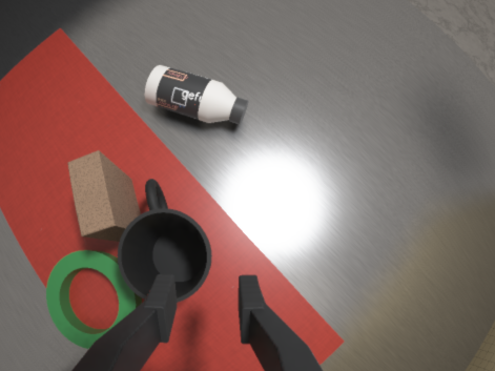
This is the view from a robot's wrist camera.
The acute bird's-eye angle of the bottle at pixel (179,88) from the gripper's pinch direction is 22°.
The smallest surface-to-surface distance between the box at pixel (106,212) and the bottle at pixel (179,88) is 0.090m.
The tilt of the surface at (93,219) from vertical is 90°.
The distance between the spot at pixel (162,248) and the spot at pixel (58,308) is 0.145m.
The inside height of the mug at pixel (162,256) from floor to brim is 0.087m.
